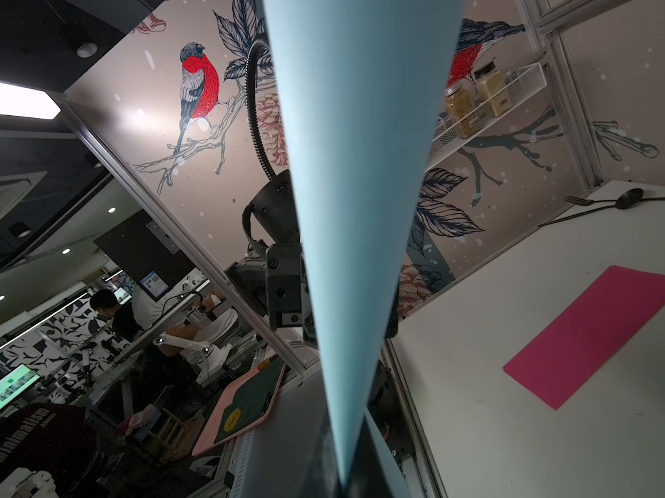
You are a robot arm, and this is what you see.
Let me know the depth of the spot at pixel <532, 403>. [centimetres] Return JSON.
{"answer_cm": 45.1}

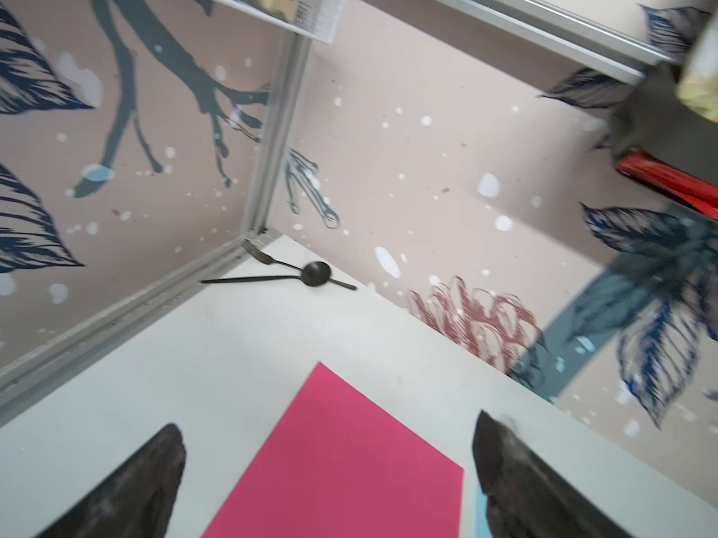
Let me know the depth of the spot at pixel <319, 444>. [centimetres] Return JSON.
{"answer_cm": 32.5}

